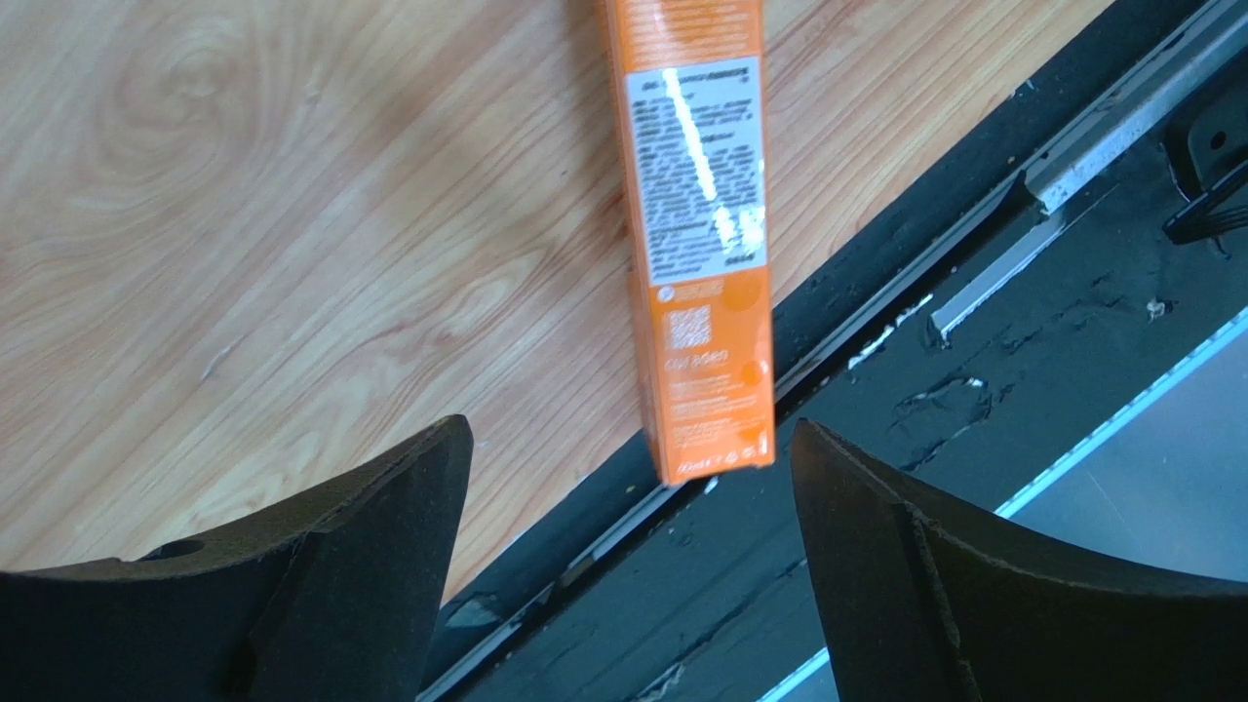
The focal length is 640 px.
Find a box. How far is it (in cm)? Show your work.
Location: (696, 234)
Opposite edges: (632, 243), (767, 239)
Span in the image = sqrt((767 - 632)**2 + (243 - 239)**2) = 135 px
Physical span ~ 3.7 cm
Depth = focal length * physical span / span in the image = 640 * 3.7 / 135 = 17.5 cm
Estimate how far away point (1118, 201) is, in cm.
23.3
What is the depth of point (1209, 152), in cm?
22.4
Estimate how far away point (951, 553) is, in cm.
7.7
